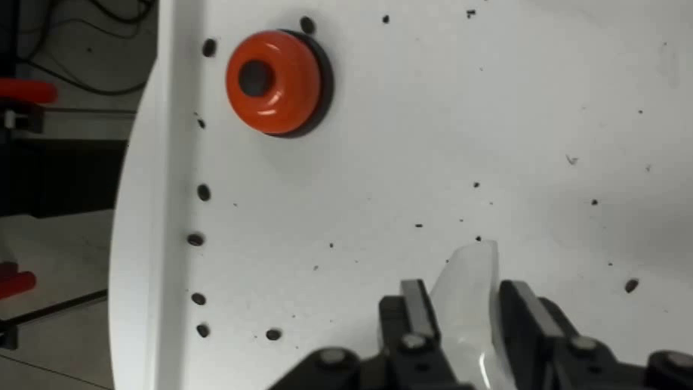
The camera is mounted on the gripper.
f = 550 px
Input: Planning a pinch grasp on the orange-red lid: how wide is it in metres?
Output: 0.06
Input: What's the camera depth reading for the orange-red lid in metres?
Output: 0.35
